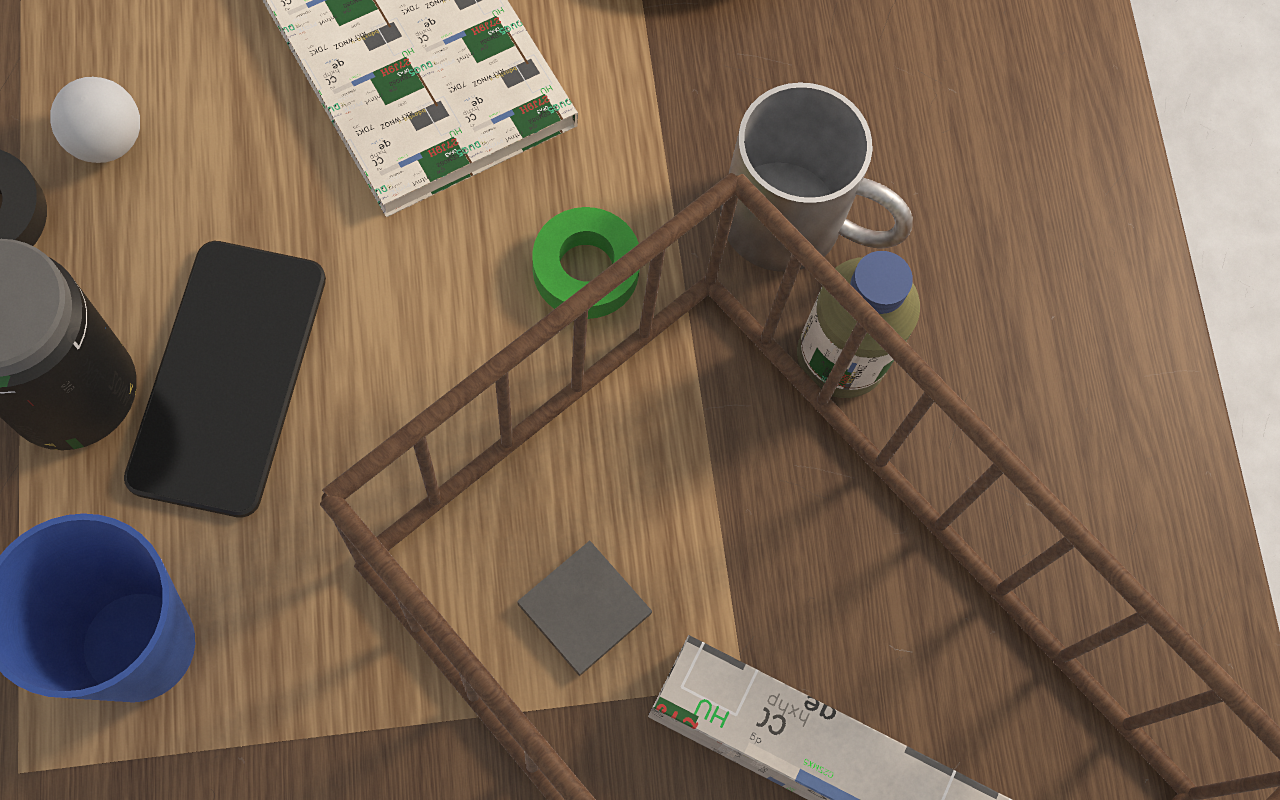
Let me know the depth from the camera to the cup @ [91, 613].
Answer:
Roughly 791 millimeters.
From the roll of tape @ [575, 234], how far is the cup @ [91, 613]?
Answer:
Roughly 338 millimeters.
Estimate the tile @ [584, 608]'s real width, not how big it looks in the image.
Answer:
Roughly 52 millimeters.
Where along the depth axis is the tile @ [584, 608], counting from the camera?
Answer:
Roughly 808 millimeters.
